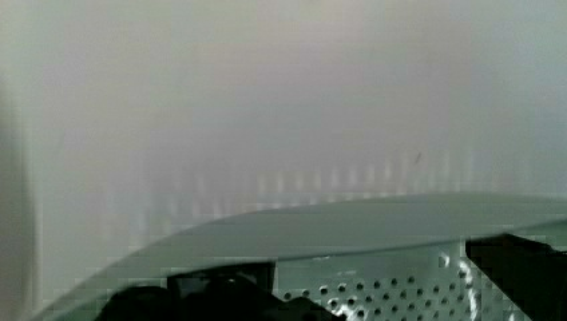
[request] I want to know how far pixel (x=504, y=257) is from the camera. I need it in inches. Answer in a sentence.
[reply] From where the picture was taken, pixel (x=504, y=257) is about 5.7 inches away.
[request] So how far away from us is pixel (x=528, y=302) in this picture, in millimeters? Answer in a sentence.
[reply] The depth of pixel (x=528, y=302) is 129 millimeters.
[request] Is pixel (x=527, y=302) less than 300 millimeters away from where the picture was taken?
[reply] yes
